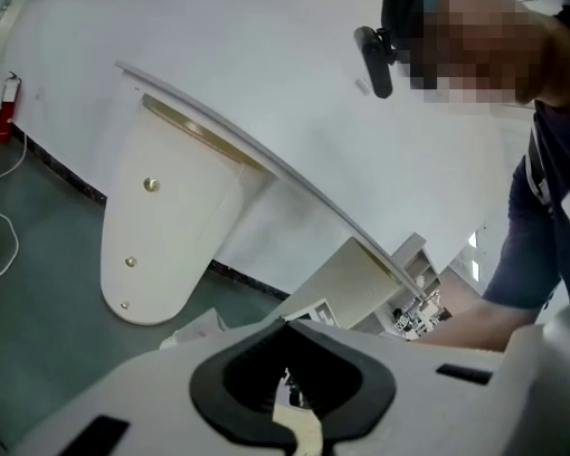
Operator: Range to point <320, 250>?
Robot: 0.993 m.
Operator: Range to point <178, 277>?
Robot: 0.430 m.
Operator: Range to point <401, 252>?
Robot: 1.060 m.
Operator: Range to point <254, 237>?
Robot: 0.881 m.
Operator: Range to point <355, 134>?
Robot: 0.722 m.
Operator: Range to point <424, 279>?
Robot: 1.297 m.
